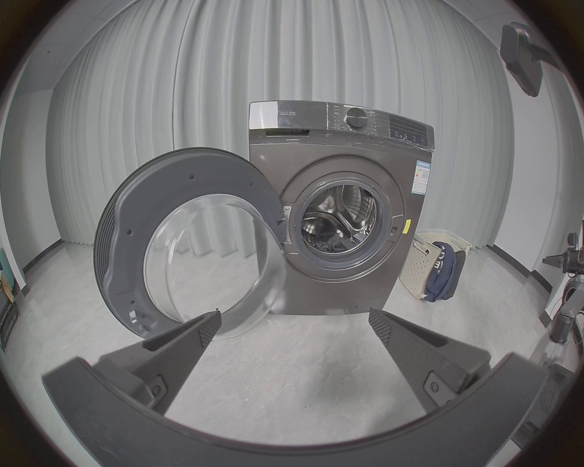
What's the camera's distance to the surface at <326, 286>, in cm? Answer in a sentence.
I'd say 60.4 cm.

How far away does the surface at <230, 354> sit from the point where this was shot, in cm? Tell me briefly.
Roughly 50.7 cm.

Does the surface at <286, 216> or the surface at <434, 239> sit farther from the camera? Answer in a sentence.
The surface at <434, 239> is further.

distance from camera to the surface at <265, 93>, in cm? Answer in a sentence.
The surface at <265, 93> sits about 68.6 cm away.

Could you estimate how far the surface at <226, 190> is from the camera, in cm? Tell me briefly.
About 28.0 cm.

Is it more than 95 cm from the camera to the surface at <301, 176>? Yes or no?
No

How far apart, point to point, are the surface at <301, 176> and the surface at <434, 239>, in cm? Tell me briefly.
Roughly 103.5 cm.

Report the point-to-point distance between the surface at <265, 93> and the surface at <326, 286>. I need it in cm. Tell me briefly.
Roughly 102.9 cm in a straight line.

